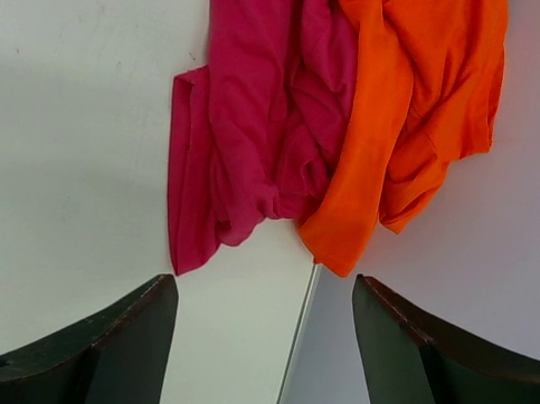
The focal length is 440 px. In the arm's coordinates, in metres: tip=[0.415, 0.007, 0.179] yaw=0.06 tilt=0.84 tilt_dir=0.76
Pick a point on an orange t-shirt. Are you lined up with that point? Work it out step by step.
Orange t-shirt: at (428, 16)
Where the gripper would land if lowered straight down: (83, 185)
Offset right in the picture: about 0.246 m
Offset up in the picture: about 0.103 m
Picture right, in the arm's axes = (cos(yaw), sin(yaw)) = (cos(0.06), sin(0.06)) = (0.998, 0.060)
Picture up, in the arm's axes = (-sin(yaw), cos(yaw)) = (-0.060, 0.998)
Move = offset right * picture right + offset up * picture up = 0.246 * (0.998, 0.060) + 0.103 * (-0.060, 0.998) = (0.239, 0.118) m
Goal = tip + move = (0.415, 0.007) + (0.239, 0.118) = (0.654, 0.125) m
Length of the move = sqrt(0.239^2 + 0.118^2) = 0.267 m
Lined up (within 0.02 m)? 0.267 >= 0.02, so no
